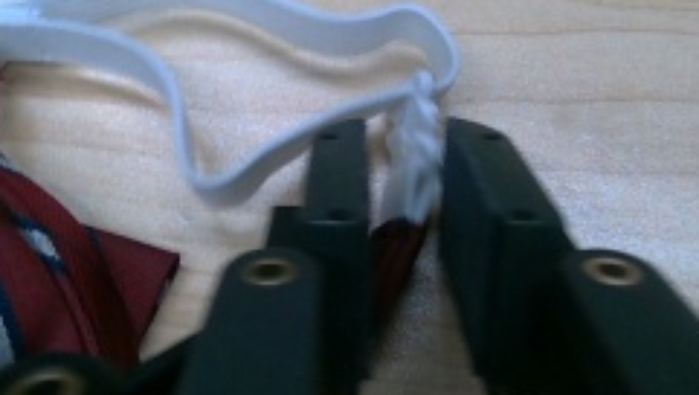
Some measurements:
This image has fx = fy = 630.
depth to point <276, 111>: 0.123 m
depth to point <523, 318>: 0.077 m
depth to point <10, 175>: 0.110 m
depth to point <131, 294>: 0.110 m
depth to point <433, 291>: 0.097 m
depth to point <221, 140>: 0.122 m
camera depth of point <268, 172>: 0.115 m
